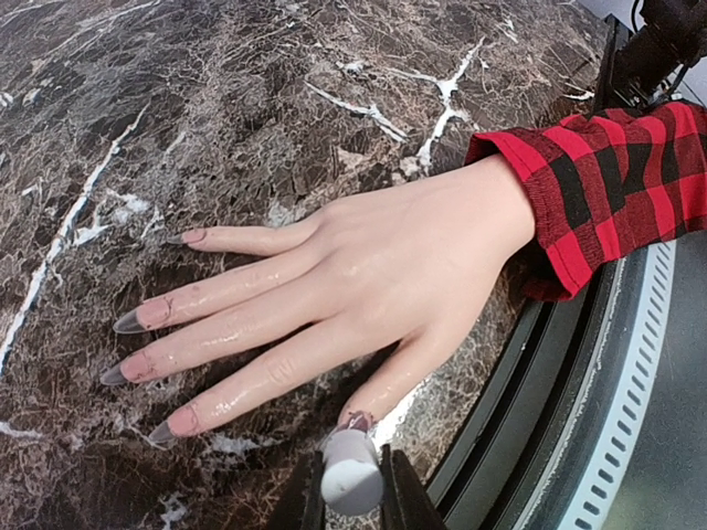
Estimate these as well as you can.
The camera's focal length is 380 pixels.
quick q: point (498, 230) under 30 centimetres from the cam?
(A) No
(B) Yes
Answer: (B)
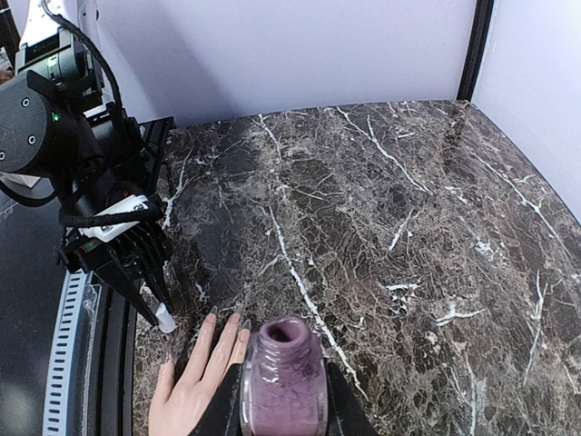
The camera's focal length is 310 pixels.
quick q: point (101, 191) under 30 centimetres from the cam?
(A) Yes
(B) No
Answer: (A)
